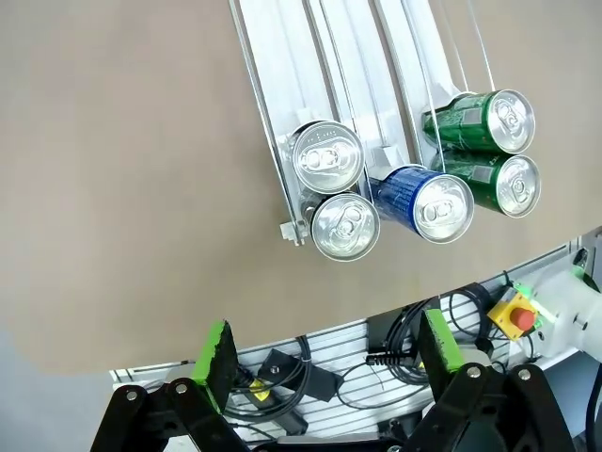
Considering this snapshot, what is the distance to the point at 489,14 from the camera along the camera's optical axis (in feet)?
1.056

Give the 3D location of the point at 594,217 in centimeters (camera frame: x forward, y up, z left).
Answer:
(42.0, 4.0, -47.6)

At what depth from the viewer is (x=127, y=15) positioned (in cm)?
28.9

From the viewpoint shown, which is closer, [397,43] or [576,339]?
[397,43]

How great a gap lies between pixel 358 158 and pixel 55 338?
1.564 feet

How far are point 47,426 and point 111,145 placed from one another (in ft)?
6.013

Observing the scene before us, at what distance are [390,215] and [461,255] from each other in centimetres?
17.2

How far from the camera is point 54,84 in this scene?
299mm

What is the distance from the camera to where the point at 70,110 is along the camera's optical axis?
12.26 inches

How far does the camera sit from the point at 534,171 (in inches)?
9.34

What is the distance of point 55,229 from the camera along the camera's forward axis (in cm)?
34.7

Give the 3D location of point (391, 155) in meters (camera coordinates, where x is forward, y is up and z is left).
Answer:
(0.318, 0.084, -0.083)

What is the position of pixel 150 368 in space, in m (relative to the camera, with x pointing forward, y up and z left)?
(0.562, -0.238, 0.296)

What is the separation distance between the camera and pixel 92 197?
13.53 inches

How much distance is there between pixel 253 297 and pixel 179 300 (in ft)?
0.303

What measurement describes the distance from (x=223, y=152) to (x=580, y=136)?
0.509 m

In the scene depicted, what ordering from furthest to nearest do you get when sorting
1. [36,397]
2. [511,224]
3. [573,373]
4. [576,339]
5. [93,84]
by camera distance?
[36,397] → [573,373] → [576,339] → [511,224] → [93,84]

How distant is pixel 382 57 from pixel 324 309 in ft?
0.989

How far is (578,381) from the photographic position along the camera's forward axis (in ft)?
1.891

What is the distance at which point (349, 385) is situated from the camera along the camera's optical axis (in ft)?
2.026

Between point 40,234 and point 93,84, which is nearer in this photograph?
point 93,84

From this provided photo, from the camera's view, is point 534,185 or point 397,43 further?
point 397,43

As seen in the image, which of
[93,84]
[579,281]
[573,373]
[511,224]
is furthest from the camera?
[573,373]
